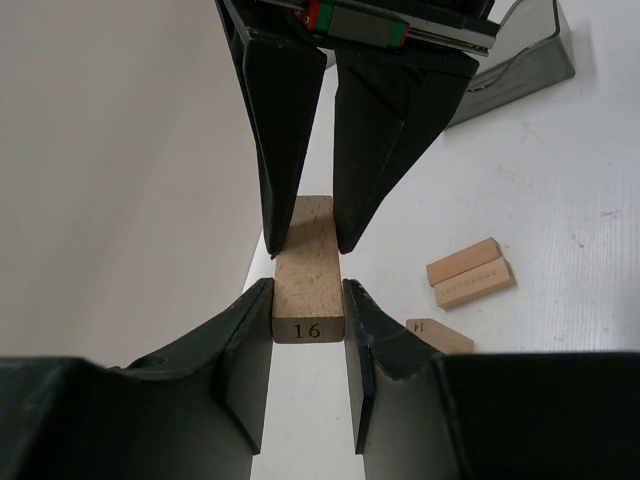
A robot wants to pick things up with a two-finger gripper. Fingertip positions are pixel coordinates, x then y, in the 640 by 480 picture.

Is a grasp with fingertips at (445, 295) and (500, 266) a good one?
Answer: No

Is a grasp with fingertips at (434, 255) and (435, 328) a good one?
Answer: No

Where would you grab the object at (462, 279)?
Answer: [[457, 244], [493, 309]]

